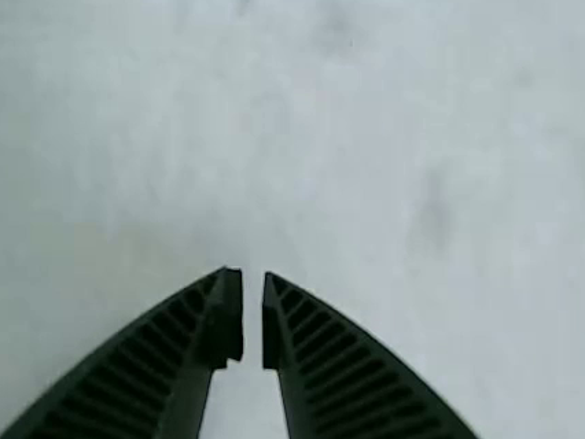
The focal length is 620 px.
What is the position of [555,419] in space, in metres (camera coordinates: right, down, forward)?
(0.059, 0.045, 0.144)

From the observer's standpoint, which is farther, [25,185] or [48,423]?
[25,185]

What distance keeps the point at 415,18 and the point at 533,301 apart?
77 millimetres

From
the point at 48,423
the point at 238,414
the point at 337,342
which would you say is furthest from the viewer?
the point at 238,414

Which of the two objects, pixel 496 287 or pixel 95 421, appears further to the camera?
pixel 496 287

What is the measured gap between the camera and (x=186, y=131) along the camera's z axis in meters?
0.163

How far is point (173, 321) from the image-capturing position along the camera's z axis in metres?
0.117

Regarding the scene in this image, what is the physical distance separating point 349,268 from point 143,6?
0.092 meters

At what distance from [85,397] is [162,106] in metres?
0.090

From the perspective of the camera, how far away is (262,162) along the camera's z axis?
0.159m

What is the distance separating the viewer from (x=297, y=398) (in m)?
0.098

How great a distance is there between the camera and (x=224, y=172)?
160mm

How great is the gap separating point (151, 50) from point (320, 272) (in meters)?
0.076

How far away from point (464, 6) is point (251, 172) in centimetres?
7.0

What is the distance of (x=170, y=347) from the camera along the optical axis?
4.31 inches

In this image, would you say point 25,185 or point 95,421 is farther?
point 25,185

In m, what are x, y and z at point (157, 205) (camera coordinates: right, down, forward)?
(-0.035, -0.004, 0.160)

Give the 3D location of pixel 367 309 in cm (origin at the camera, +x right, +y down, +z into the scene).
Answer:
(1.8, 2.2, 15.1)

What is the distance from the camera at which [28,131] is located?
0.546ft

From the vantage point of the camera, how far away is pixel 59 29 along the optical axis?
17.1cm

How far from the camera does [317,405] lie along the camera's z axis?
0.315 ft

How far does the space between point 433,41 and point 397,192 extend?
0.041 metres

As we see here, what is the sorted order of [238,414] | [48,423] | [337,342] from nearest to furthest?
[48,423]
[337,342]
[238,414]
